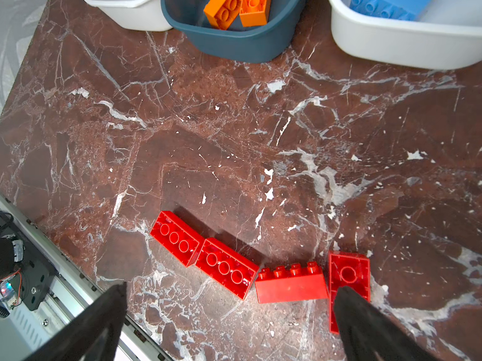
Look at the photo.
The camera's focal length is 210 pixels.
Looking at the picture, would you say the orange brick @ (254, 11) is left or right of the white tub @ (412, 41)? Answer: left
Is the white tub @ (412, 41) to the right of the red lego @ (294, 284) or to the left of it, in the image? Answer: right
With the white tub @ (412, 41) as the destination, does the orange brick @ (254, 11) travel closer to the camera or farther from the camera? Answer: closer
Taking the red lego @ (294, 284) as the starting point, is the orange brick @ (254, 11) up or down in the frame? Answer: up
